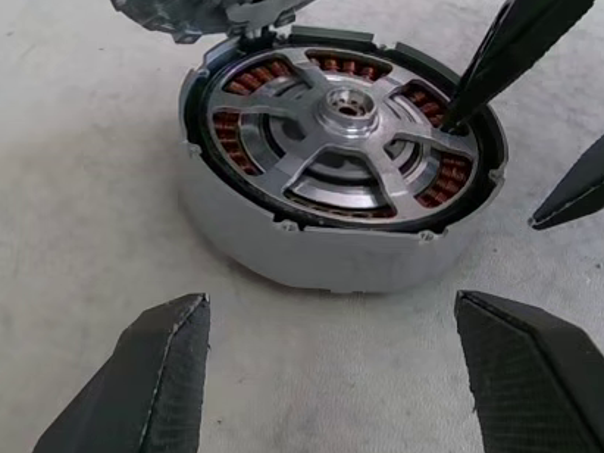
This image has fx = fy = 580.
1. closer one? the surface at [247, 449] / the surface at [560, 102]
the surface at [247, 449]
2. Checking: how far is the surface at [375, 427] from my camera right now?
roughly 129 mm
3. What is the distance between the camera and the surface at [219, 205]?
roughly 149 mm
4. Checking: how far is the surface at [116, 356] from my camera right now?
roughly 74 mm
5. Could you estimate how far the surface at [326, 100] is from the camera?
roughly 169 mm
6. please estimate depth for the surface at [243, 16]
roughly 165 mm
